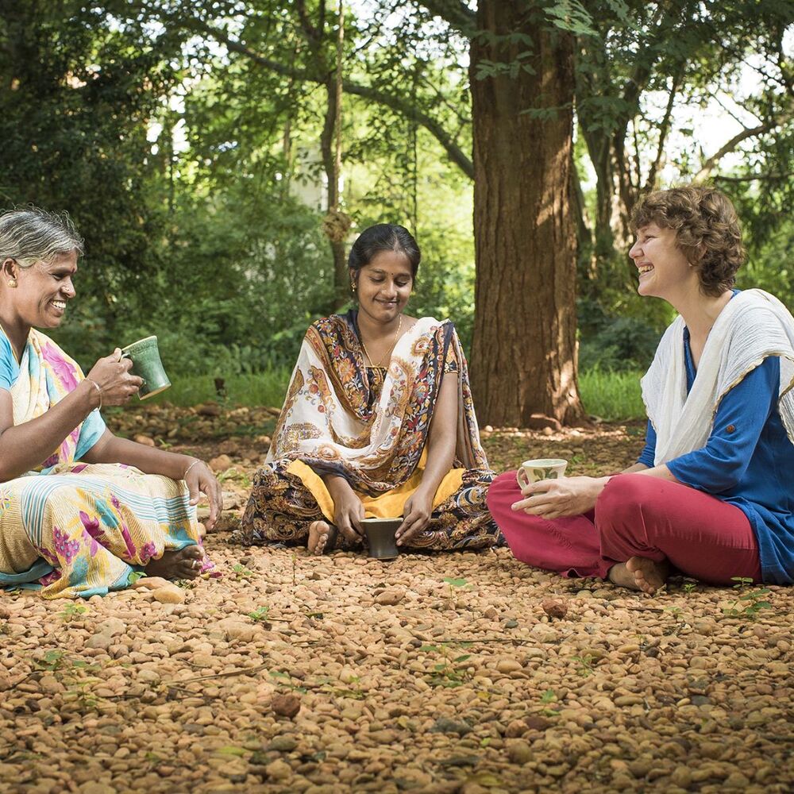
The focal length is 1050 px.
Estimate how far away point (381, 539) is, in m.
4.42
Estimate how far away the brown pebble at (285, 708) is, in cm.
256.2
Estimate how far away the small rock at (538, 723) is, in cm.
247.5
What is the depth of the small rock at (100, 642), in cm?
311.7
